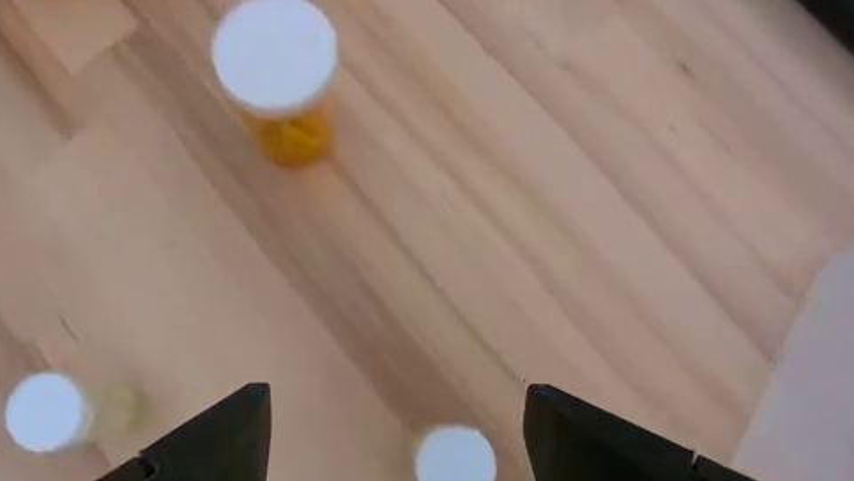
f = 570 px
Operator: Seen from the camera, in which direction would pushing the small bottle at <59, 419> sideways never bring it nearer to the round white cap at <274, 48>: left or right?
Robot: left
Operator: Imagine looking back at the camera from the far side of the scene. Would the small bottle at <59, 419> be on your right or left compared to the round white cap at <274, 48>?
Robot: right
